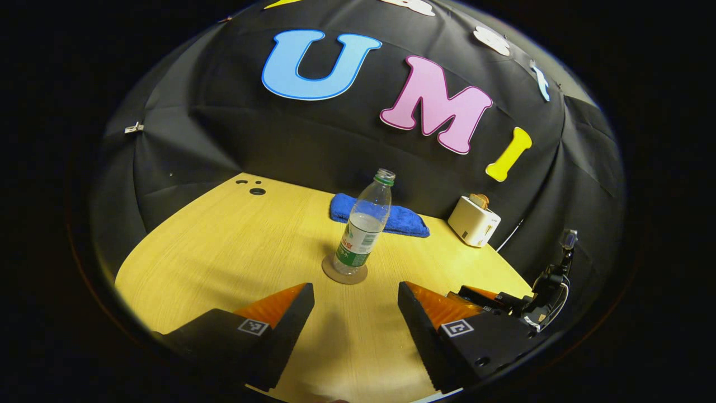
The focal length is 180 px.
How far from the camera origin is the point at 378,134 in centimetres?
52.1

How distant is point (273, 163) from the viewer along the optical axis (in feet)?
1.855

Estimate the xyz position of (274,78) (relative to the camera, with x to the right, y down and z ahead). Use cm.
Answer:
(-25.6, -43.7, 36.7)

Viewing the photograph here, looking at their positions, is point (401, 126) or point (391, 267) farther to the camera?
point (401, 126)

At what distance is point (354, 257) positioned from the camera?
0.303m

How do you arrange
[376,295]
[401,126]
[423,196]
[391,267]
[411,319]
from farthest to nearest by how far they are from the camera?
[423,196] → [401,126] → [391,267] → [376,295] → [411,319]

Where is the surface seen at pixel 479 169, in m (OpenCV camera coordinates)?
(0.485, -0.160, 0.590)

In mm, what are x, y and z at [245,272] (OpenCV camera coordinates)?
(-189, 130, 237)

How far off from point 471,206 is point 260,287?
0.739 metres

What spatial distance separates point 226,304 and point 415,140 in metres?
0.660

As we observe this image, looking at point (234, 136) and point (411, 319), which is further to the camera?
point (234, 136)

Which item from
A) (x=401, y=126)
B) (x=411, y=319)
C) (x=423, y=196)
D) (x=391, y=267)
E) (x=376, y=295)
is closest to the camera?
(x=411, y=319)

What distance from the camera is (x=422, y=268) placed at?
1.314 feet

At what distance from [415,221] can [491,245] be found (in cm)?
46.1

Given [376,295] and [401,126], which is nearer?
[376,295]

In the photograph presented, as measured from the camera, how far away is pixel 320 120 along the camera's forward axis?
48.9 cm

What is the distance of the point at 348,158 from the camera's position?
567mm

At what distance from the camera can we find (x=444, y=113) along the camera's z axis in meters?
0.462

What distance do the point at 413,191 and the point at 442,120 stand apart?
0.318 meters

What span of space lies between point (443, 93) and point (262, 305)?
671mm

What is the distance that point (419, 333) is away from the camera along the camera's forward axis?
81 mm

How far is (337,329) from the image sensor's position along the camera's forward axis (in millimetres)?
202

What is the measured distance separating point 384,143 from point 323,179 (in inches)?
9.83
